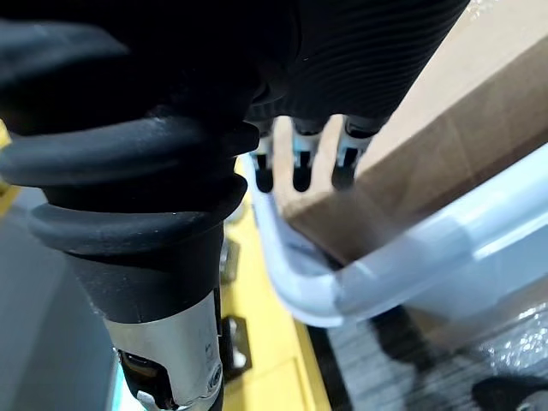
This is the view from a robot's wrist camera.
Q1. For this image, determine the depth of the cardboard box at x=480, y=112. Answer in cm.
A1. 14.3

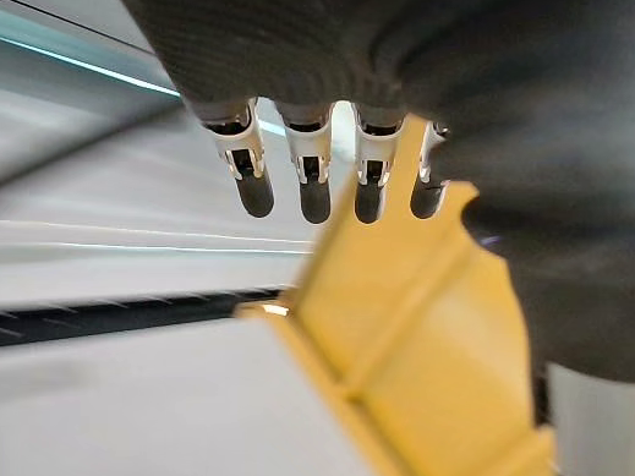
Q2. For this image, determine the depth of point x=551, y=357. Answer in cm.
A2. 6.3

